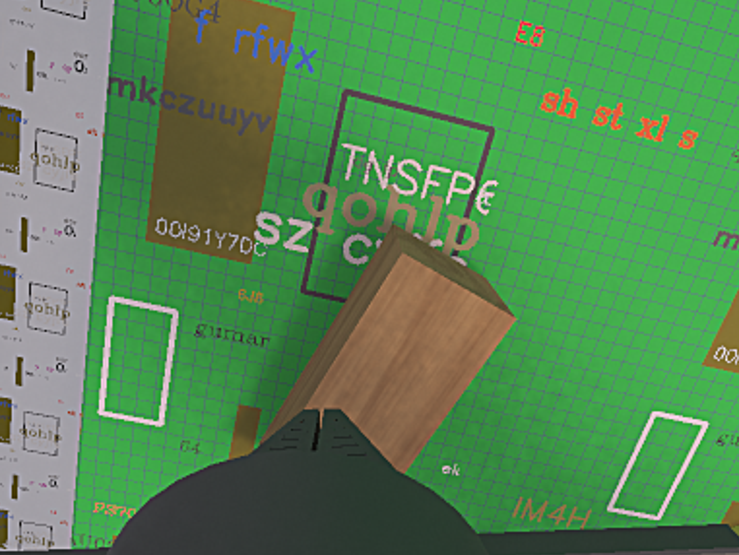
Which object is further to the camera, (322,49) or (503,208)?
(503,208)

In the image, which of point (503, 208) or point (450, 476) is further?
point (450, 476)

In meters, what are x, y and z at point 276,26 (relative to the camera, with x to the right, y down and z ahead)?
(-0.038, -0.102, 0.231)

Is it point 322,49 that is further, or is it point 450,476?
point 450,476

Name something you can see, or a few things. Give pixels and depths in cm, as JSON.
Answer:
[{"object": "block", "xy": [402, 348], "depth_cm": 21.7}]

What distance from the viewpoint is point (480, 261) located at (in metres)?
0.262

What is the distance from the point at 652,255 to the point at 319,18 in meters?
0.184

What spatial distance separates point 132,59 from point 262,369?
14.9cm

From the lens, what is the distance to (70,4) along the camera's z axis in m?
1.013

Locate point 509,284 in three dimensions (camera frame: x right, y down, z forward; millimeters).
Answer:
(67, 4, 266)

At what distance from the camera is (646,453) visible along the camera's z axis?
296 millimetres

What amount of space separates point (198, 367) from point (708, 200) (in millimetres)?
255

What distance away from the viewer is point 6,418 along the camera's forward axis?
1.251m

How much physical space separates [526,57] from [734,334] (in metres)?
0.173

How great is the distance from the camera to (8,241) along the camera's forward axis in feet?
3.719

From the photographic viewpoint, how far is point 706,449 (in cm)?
29.7

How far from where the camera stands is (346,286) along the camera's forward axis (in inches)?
10.42

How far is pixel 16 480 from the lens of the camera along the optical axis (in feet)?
4.266
